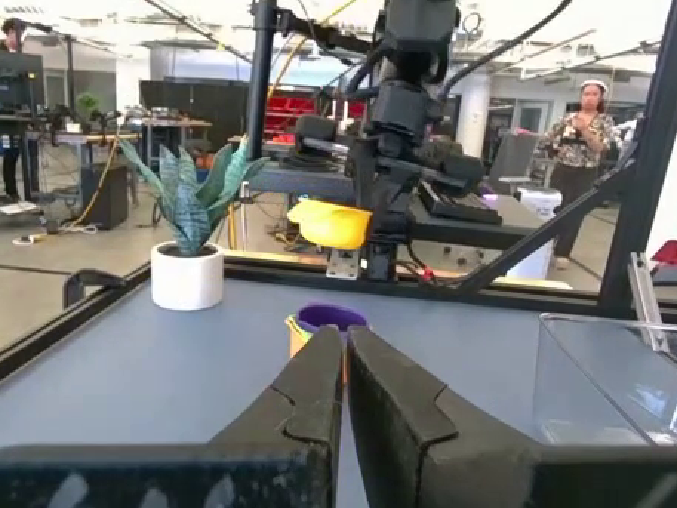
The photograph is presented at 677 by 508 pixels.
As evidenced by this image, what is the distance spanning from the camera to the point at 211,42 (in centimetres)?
459.4

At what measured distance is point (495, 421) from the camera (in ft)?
0.216

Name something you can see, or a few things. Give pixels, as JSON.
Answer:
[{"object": "person", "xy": [578, 132]}]

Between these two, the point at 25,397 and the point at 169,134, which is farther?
the point at 169,134

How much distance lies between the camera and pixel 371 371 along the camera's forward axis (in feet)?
0.271

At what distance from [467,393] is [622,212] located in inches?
16.62

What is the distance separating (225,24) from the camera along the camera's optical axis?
4.488 m

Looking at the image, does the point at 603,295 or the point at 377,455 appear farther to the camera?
the point at 603,295

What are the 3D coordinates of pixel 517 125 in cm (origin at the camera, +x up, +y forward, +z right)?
(115.6, 445.2, 159.6)

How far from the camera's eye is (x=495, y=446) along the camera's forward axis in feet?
0.187

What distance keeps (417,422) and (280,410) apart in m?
0.018

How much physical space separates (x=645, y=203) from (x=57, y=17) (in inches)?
209.77

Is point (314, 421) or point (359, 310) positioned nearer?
point (314, 421)

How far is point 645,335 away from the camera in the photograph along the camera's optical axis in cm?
47.7

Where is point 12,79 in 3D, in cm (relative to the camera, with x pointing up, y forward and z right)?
(143.9, 372.8, -267.9)

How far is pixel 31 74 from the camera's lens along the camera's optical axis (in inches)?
150.92

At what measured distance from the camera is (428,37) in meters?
0.426

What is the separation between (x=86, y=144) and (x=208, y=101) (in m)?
1.240
